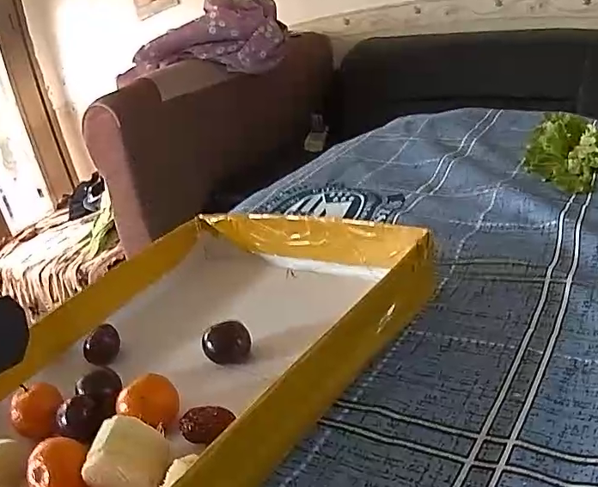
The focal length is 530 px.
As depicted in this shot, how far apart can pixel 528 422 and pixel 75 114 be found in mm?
3499

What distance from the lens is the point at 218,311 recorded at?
0.384m

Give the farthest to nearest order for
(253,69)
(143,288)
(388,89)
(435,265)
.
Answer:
(388,89)
(253,69)
(143,288)
(435,265)

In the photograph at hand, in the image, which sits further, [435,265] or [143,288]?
[143,288]

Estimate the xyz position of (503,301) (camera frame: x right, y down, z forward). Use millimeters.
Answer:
(129, 33, 314)

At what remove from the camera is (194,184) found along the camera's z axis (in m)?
1.561

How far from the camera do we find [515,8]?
5.109 ft

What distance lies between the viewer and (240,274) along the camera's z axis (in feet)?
1.412

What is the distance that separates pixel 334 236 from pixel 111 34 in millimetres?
2842

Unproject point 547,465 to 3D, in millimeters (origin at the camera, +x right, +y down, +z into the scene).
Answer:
(106, 91, 192)

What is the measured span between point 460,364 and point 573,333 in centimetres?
7.2

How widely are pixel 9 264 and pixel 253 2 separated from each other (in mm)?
1552

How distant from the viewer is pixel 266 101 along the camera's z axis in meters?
1.707

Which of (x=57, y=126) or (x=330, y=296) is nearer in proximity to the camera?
(x=330, y=296)

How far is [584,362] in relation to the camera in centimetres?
24.5

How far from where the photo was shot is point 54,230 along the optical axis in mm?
2427

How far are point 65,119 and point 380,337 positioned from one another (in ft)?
11.372

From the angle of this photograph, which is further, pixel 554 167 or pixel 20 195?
pixel 20 195

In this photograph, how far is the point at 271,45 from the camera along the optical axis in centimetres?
153.7

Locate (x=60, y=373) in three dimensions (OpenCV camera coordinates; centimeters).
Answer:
(-17.8, 8.6, 35.4)

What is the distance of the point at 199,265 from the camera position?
460 millimetres

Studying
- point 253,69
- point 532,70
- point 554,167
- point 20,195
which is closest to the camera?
point 554,167

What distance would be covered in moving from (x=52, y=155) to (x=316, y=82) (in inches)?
84.40
